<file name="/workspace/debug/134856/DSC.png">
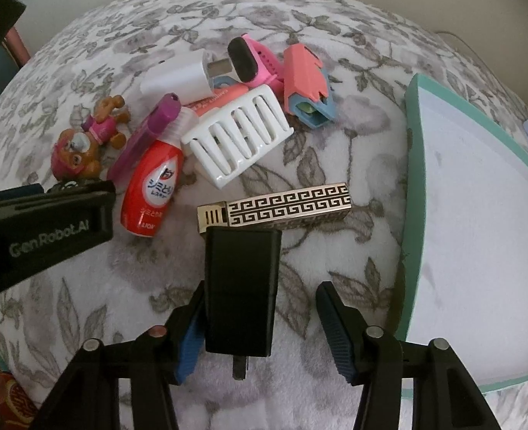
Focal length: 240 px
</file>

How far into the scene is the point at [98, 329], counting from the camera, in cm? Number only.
11.0
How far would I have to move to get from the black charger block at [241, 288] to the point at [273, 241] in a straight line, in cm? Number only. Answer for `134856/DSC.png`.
2.1
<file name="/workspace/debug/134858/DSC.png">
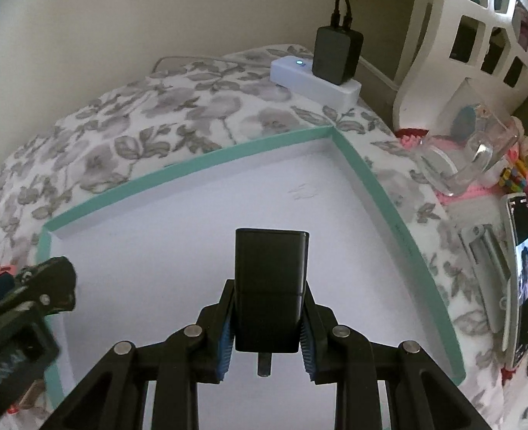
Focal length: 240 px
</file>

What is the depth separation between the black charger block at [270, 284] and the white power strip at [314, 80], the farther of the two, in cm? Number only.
15.6
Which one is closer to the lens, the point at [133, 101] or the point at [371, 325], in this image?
point at [371, 325]
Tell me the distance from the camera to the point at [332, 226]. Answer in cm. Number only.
17.5
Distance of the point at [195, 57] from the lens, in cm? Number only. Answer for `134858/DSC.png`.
34.9
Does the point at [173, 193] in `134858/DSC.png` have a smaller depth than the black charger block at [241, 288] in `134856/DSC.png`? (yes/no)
no
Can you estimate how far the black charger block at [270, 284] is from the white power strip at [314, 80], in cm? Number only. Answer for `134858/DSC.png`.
24.9
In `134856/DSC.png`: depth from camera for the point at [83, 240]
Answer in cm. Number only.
6.7
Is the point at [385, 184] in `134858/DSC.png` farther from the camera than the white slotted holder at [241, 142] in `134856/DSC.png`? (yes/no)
yes
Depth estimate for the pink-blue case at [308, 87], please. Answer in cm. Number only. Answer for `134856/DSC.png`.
12.9
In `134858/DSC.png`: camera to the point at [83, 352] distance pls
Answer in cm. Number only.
12.4
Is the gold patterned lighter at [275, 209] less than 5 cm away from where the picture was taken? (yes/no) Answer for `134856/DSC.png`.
no
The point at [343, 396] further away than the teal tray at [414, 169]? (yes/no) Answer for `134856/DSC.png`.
no
